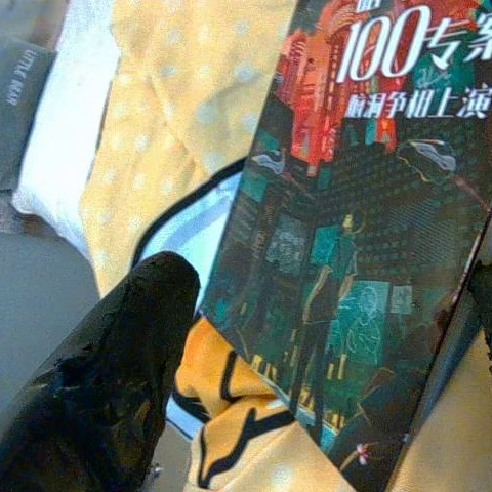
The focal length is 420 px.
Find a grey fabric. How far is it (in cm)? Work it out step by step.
Position in the image: (14, 67)
Edge pixels: (16, 40), (16, 185)
Size in pixels = 185 - 40 = 145 px
Physical size ~ 34.3 cm
Distance from the camera = focal length * physical size / size in pixels = 420 * 34.3 / 145 = 99.4 cm
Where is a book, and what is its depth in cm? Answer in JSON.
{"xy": [397, 112], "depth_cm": 11.6}
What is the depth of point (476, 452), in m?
0.10
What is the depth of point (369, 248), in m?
0.12
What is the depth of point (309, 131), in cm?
14.7
